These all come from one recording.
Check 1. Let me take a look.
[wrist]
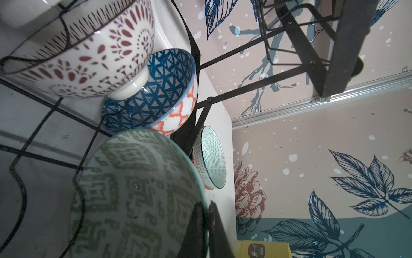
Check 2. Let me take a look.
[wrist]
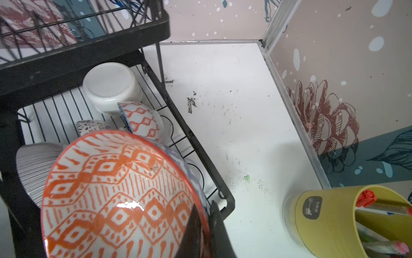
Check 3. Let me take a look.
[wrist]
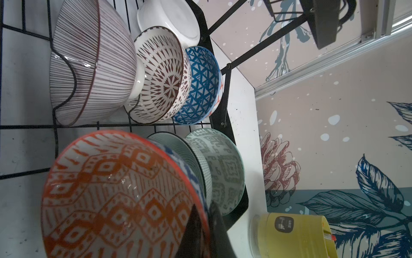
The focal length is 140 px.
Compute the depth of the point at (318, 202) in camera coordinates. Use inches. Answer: approx. 17.4 inches
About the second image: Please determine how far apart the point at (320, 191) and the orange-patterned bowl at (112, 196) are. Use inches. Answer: approx. 12.9 inches
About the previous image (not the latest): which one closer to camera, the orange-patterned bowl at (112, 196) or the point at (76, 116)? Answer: the orange-patterned bowl at (112, 196)
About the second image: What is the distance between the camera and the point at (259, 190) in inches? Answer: approx. 13.1 inches
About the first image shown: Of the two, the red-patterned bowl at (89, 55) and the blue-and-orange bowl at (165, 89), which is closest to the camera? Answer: the red-patterned bowl
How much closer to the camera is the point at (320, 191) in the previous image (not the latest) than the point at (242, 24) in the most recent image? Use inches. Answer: 8.8 inches
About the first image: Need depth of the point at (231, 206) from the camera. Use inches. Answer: approx. 19.7 inches
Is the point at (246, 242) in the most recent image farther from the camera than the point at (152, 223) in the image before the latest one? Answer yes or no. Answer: yes
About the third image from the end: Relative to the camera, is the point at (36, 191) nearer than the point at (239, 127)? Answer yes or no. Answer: yes
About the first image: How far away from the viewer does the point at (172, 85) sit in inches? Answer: approx. 8.1 inches
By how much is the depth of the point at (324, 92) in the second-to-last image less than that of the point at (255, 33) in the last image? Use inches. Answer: 4.5 inches
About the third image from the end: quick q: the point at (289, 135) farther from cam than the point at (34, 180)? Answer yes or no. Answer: yes
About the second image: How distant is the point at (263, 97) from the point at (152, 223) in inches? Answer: approx. 16.6 inches
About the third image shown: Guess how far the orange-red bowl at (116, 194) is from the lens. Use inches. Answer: approx. 4.9 inches
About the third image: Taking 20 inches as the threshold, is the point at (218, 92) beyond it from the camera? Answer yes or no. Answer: no
